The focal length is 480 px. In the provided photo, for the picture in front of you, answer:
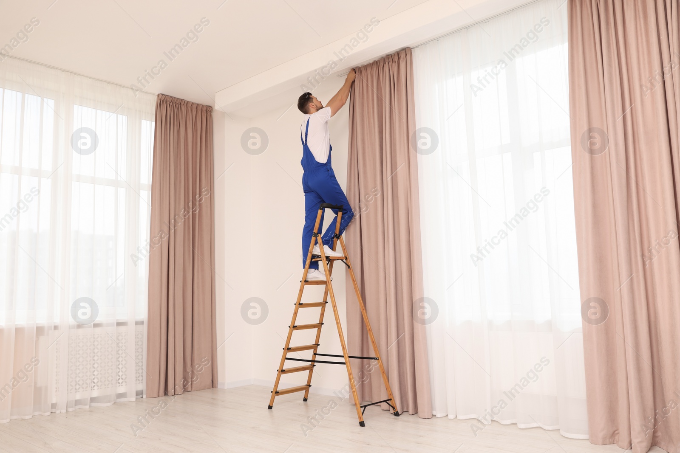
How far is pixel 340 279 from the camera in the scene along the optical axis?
4.02 meters

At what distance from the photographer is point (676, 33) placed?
2.49m

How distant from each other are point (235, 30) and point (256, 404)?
292 cm

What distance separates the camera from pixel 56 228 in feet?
12.7

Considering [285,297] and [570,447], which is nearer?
[570,447]

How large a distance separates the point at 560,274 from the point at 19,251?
12.7 feet

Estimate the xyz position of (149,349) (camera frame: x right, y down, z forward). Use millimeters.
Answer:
(-1684, 1085, 4207)

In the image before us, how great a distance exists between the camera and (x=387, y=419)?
127 inches

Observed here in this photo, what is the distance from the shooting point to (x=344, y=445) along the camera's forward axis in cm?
266

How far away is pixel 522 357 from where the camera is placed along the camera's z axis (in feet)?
9.72

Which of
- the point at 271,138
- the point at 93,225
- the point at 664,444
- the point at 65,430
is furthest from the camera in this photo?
the point at 271,138

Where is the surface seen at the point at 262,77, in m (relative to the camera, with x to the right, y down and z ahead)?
(-0.70, -1.34, 4.30)

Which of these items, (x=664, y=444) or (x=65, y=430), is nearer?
(x=664, y=444)

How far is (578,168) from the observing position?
273 cm

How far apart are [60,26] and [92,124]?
951mm

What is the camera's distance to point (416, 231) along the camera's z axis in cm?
343

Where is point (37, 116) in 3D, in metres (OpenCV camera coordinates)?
(-2.46, -0.89, 3.87)

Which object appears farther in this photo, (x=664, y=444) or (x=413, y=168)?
(x=413, y=168)

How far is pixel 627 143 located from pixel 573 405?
150 centimetres

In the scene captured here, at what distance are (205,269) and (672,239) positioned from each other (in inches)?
148

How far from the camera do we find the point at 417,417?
3248 mm

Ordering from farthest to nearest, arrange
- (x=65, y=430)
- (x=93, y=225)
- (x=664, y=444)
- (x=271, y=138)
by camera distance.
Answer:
(x=271, y=138)
(x=93, y=225)
(x=65, y=430)
(x=664, y=444)

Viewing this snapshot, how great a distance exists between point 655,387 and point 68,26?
4334 mm
